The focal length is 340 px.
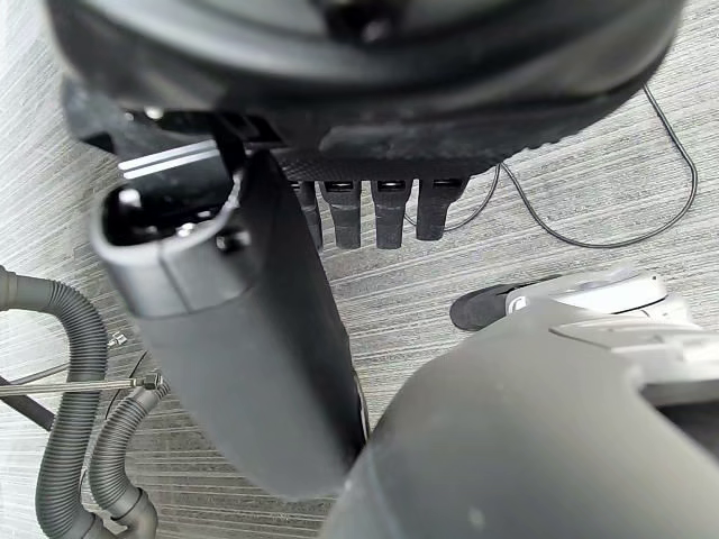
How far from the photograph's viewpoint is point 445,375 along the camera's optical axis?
3.65 inches

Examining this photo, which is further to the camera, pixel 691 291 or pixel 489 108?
pixel 691 291

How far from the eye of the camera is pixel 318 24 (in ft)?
0.131

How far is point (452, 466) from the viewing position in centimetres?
6.6

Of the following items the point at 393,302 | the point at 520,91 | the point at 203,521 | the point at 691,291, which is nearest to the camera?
the point at 520,91

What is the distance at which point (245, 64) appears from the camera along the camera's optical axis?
0.139ft

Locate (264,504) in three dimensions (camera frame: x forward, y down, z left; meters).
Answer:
(0.742, 0.504, 0.217)

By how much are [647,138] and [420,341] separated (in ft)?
1.522

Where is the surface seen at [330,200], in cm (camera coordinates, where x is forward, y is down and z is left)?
(14.6, -3.2, 1.4)

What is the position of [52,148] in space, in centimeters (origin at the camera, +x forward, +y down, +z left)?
(117.2, -43.9, 108.8)

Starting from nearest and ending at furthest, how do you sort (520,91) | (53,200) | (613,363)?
(520,91) → (613,363) → (53,200)

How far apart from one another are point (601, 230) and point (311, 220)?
51.8cm

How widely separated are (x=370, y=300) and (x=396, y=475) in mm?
604

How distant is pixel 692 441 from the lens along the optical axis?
0.076 meters

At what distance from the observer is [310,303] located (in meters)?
0.066

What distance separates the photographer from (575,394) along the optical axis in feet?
0.272

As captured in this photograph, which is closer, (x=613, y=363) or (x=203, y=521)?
(x=613, y=363)

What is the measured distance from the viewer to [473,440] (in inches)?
2.79

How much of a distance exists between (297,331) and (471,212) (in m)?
0.574

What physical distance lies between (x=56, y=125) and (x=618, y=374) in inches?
65.77

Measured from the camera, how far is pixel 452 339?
0.596m

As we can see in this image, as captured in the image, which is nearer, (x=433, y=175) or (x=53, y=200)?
(x=433, y=175)
